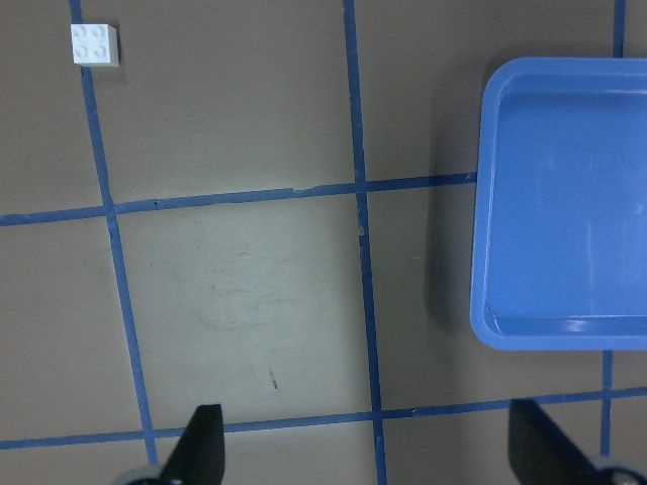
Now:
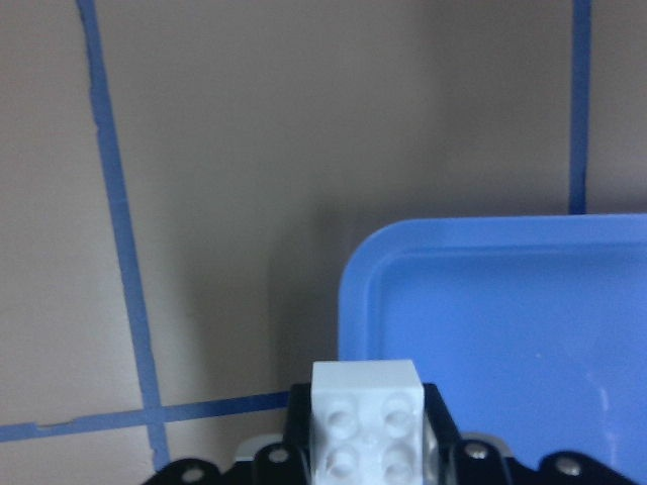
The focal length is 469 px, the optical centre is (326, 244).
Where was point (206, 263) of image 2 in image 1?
[401, 93]
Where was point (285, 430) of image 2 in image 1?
on the gripper
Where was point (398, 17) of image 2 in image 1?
out of view
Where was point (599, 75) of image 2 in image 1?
out of view
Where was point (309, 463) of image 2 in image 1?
on the gripper
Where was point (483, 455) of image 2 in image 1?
on the gripper
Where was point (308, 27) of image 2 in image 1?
out of view
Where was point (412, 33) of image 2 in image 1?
out of view
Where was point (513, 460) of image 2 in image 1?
on the gripper
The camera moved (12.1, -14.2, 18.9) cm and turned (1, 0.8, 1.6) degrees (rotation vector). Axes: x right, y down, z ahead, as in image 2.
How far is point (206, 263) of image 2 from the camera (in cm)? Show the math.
Same point in image 1: (401, 93)
Lens distortion: small
With the camera's turn undone = (401, 93) rotated by (-1, -0.8, -1.6) degrees = (390, 100)
Disparity in x = 390 - 206 = 184 px
Pixels from centre = 390 - 326 = 64 px
Depth = (focal length * move right - pixels from centre * move ahead) / disparity = (469 * 12.1 - 64 * 18.9) / 184 = (5674.9 - 1209.6) / 184 = 4465.3 / 184 = 24.3 cm
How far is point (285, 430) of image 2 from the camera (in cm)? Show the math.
Same point in image 1: it moves with the camera, so can't triangulate
Depth: about 12.8 cm
